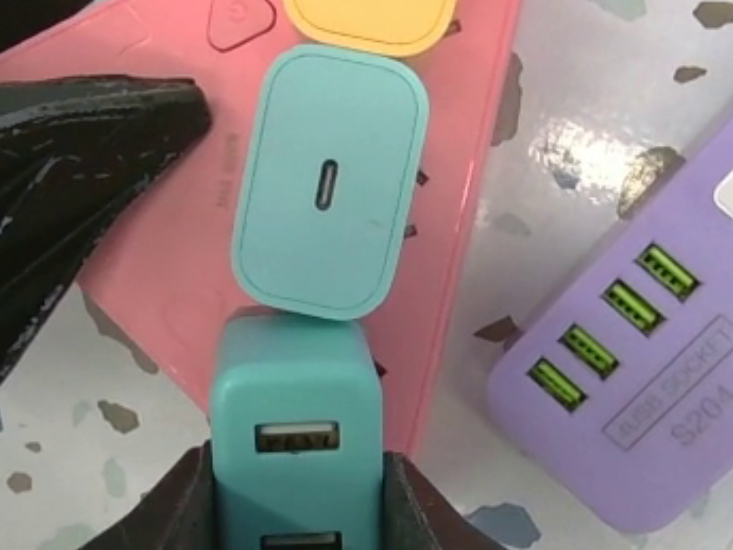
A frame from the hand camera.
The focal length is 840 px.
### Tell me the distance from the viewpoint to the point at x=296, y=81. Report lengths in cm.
13.5 cm.

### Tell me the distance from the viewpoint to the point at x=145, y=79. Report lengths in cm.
16.5 cm.

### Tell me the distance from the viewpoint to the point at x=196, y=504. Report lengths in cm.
11.0 cm.

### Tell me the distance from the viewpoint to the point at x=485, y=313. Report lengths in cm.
20.7 cm.

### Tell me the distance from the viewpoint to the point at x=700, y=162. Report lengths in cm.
16.7 cm.

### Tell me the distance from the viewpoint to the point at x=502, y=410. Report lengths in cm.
17.7 cm.

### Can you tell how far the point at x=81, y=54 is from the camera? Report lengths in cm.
17.6 cm.

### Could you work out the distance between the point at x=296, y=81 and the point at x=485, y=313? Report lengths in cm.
9.1 cm.

